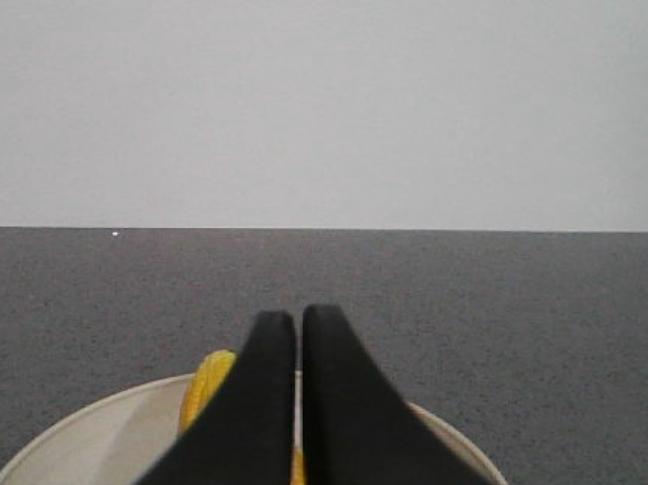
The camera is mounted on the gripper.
Compare the depth of the spot at <127, 248> and the spot at <104, 424>; which is closer to the camera?
spot at <104, 424>

More than 0.51 metres between the camera and the round cream-white plate at <70, 478>?
No

Quick one: the spot at <41, 462> or the spot at <324, 126>, which is farther out from the camera?
spot at <324, 126>

